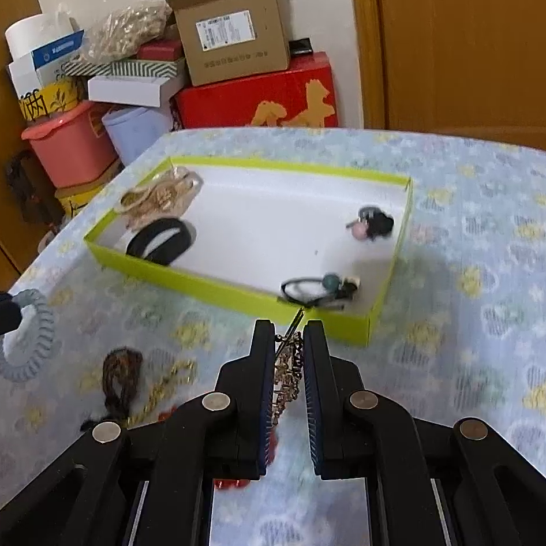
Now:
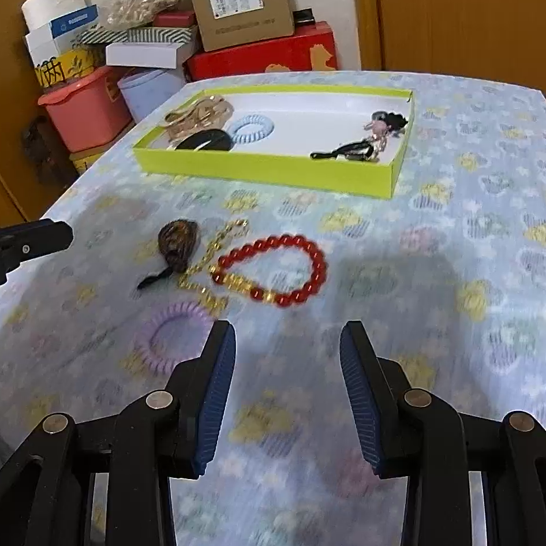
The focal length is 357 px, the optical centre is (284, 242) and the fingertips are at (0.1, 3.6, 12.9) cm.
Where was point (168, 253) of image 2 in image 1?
[109, 397]
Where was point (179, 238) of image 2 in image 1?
[122, 374]
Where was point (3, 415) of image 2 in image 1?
out of view
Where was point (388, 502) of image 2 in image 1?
out of view
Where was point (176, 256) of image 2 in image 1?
[115, 404]
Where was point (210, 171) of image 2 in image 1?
[162, 282]
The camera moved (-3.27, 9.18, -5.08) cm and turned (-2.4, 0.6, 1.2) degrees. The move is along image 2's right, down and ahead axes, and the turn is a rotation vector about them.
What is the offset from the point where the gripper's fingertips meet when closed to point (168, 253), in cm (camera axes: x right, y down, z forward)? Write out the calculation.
Match in image 1: (109, 397)
Lens distortion: too large to triangulate
Estimated depth ≈ 26.4 cm
Right of the camera ≈ -8.9 cm
Down from the camera ≈ 0.8 cm
Offset = (right, down, depth) - fingertips = (-8.9, 0.8, 26.4) - (0.1, 3.6, 12.9) = (-9.0, -2.8, 13.5) cm
Would the fingertips close on that exact spot? no
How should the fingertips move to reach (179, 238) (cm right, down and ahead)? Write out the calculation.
Match in image 1: (122, 374)
Lens distortion: too large to triangulate
Estimated depth ≈ 27.2 cm
Right of the camera ≈ -8.3 cm
Down from the camera ≈ -0.3 cm
Offset = (right, down, depth) - fingertips = (-8.3, -0.3, 27.2) - (0.1, 3.6, 12.9) = (-8.4, -3.9, 14.3) cm
Would the fingertips close on that exact spot? no
